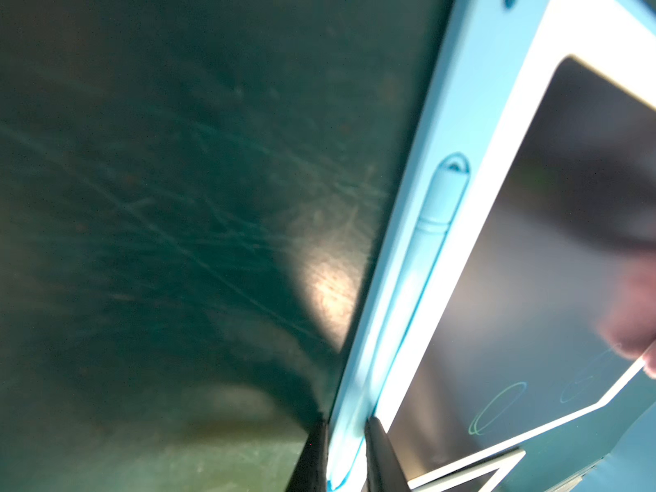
- which is nearer, the light-blue stylus @ (434, 238) or the oval scribbles @ (495, 406)
Reply in plain English.
- The light-blue stylus is nearer the lens.
- From the camera, how far is the spot at pixel (411, 115)? I need it in centimeters. Round it. Reply in plain English.
- It's 5 centimeters away.
- how far is it the oval scribbles @ (495, 406) to the spot at pixel (581, 290)
I need it in centimeters. Round it. Reply in plain English.
- 7 centimeters or so.
